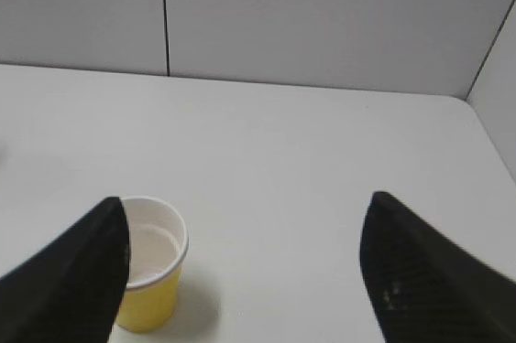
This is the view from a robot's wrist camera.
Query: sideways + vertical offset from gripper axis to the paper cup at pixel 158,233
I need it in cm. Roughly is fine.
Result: The gripper should go 6 cm to the left and 12 cm down.
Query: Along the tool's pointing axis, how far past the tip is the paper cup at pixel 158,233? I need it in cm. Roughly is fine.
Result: It's 16 cm.
